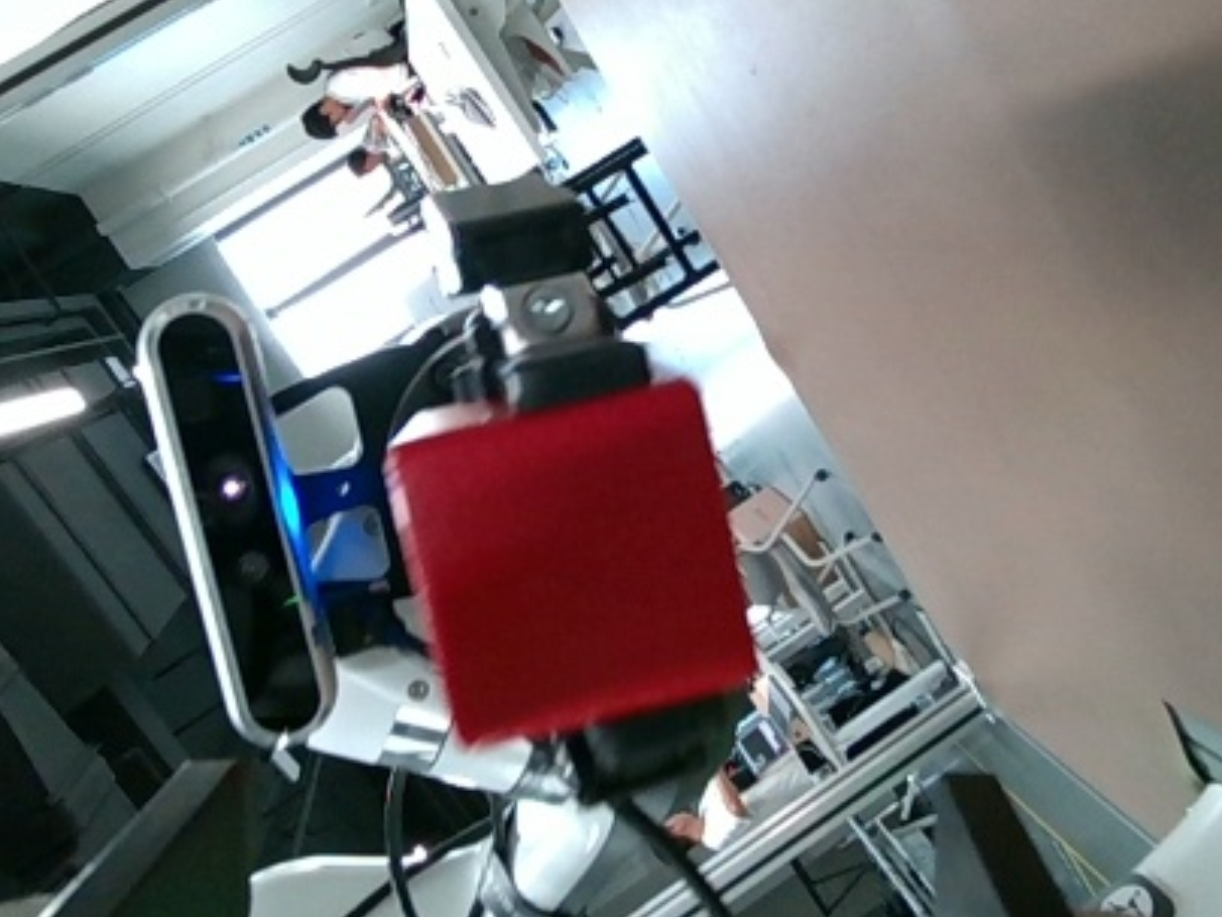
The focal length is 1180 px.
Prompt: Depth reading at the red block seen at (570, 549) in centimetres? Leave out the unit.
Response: 26.8

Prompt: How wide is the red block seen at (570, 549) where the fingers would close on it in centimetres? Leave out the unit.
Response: 7.2

